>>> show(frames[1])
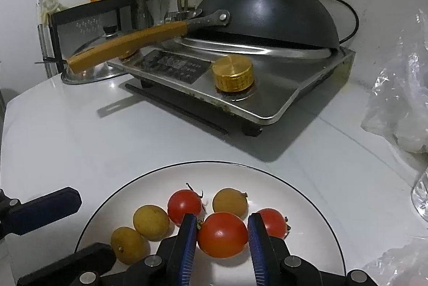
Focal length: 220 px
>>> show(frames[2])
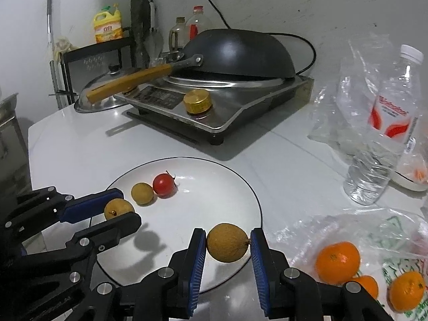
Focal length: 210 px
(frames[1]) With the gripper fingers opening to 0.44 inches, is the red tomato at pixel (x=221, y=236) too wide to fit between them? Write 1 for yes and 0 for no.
1

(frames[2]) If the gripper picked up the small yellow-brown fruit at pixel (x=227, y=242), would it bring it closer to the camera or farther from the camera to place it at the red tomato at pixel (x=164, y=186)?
Farther.

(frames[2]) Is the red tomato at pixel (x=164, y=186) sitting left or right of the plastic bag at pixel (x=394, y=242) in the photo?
Left.

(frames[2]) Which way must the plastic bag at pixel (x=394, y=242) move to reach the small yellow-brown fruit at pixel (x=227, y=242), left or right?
Left.

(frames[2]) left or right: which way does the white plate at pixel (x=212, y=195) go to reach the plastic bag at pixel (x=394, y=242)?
Right.

